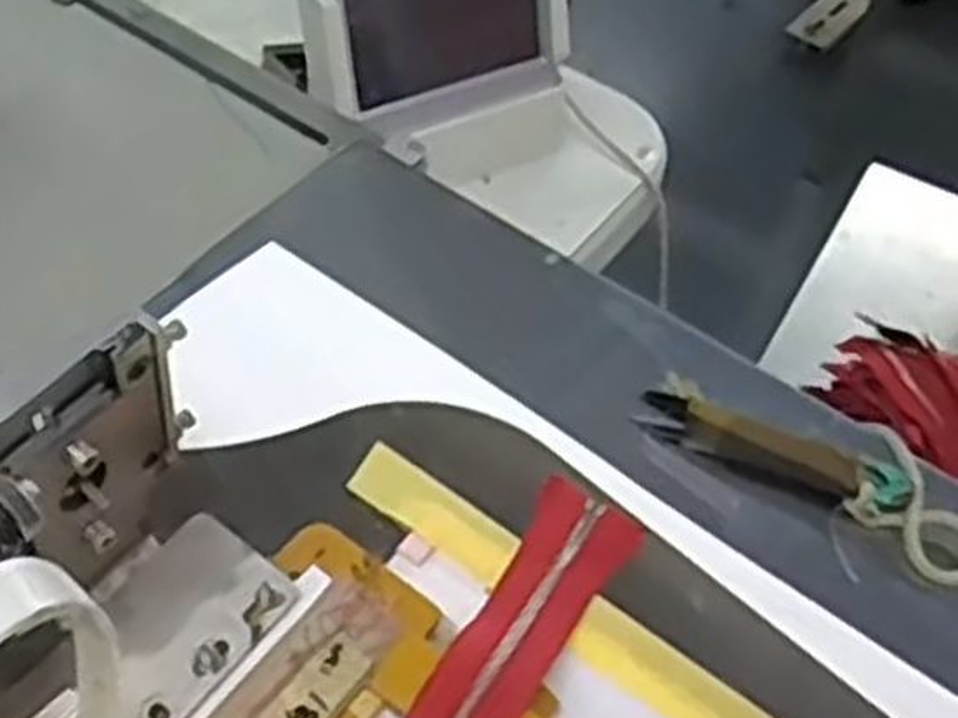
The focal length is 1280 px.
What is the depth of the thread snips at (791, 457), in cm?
51.0
